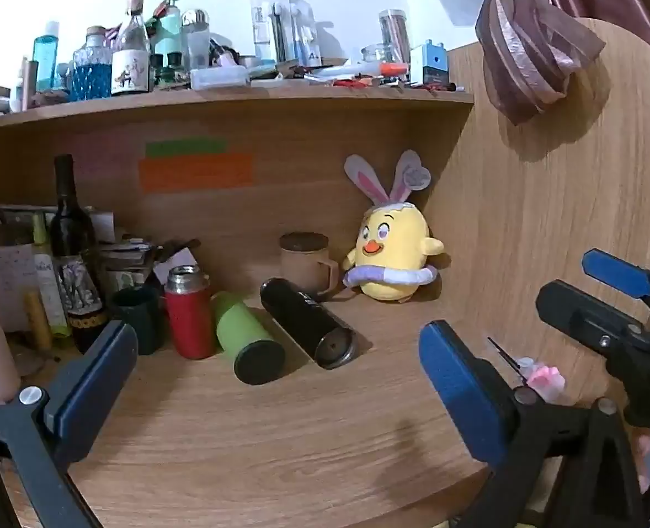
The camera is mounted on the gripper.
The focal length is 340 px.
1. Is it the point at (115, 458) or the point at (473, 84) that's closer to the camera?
the point at (115, 458)
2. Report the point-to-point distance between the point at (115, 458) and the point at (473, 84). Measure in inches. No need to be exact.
27 in
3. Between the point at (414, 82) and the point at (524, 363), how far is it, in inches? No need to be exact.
19 in
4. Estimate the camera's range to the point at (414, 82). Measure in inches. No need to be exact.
20 in
